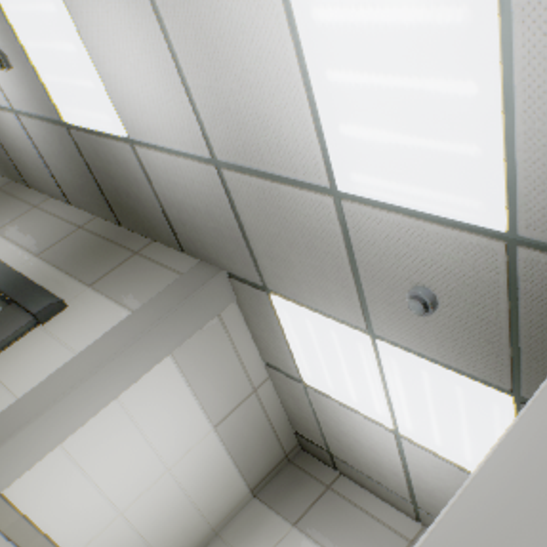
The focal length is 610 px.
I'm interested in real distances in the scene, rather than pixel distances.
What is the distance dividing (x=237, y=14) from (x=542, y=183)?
1.59m

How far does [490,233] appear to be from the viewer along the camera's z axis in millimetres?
2569

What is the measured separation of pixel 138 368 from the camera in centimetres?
446

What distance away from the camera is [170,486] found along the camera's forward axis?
4997 millimetres

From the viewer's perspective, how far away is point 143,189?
4.95 metres

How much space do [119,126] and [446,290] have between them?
9.00 ft

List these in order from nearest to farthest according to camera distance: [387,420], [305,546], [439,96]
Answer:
1. [439,96]
2. [387,420]
3. [305,546]

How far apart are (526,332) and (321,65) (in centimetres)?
149

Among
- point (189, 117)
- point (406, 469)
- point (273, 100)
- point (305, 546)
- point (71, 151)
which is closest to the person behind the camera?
point (273, 100)

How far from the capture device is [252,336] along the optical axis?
5.17 metres

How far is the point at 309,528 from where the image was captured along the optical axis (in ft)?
17.4

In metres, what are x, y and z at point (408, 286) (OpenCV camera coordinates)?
(0.72, 0.08, 3.18)

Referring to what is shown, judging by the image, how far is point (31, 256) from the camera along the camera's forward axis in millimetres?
5948

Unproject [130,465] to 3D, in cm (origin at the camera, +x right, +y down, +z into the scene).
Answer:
(-109, 151, 467)

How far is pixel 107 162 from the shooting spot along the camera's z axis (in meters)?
5.16

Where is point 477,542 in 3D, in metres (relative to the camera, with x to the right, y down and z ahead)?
(0.47, 0.62, 1.29)

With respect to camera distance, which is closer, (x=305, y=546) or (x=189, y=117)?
(x=189, y=117)

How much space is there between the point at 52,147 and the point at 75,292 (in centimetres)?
148

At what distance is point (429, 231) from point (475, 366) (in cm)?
84

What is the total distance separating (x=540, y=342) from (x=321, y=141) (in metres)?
1.41

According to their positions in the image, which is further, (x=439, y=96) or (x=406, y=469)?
(x=406, y=469)

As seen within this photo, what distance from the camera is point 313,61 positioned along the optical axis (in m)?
2.77

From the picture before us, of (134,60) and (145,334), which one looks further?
(145,334)
